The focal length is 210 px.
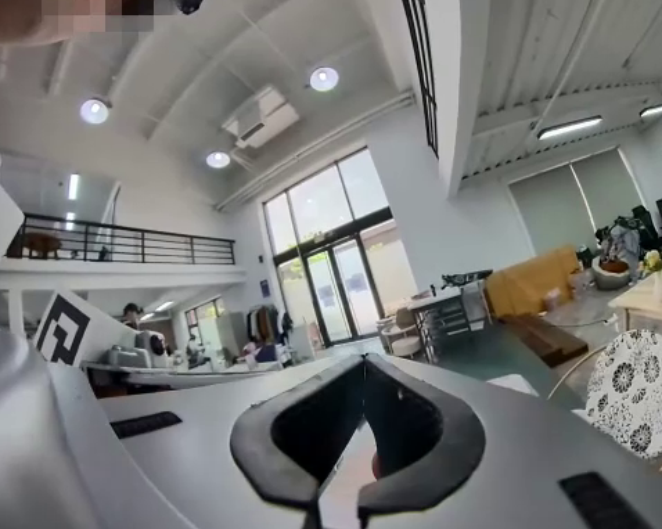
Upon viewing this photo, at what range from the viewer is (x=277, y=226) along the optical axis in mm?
5247

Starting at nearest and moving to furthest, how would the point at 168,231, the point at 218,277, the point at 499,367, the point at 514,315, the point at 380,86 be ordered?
the point at 499,367 < the point at 514,315 < the point at 380,86 < the point at 168,231 < the point at 218,277

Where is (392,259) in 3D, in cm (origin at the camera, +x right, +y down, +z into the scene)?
(120.8, -9.0, 399.5)

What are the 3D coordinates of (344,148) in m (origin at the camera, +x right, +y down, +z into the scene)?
(0.237, -2.484, 4.135)

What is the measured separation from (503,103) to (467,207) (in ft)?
6.712

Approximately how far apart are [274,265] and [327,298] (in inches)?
63.30

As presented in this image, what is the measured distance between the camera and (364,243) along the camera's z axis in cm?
425.4

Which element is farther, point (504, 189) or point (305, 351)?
point (305, 351)

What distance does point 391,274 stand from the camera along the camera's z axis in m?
4.012

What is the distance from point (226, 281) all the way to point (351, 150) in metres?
4.333

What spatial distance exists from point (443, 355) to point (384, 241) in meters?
2.447

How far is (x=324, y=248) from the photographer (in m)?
4.668

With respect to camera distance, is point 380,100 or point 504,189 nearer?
point 504,189

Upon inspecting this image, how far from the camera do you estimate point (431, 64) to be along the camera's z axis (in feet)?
4.788

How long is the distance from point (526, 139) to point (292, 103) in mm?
4206

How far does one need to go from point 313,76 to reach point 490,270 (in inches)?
164.75

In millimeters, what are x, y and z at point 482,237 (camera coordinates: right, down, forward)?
(2604, -451, 3042)

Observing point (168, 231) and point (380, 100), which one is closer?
point (380, 100)

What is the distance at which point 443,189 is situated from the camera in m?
3.221

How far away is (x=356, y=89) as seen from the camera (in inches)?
140.09

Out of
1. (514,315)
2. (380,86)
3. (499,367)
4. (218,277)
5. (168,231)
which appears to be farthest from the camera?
(218,277)

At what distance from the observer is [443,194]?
331.0cm

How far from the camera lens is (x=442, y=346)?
2508mm
